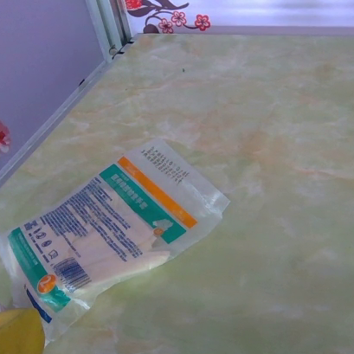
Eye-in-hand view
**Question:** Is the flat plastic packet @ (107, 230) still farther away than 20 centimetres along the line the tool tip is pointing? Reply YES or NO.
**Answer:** NO

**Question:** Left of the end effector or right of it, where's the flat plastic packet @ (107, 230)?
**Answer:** My answer: left.

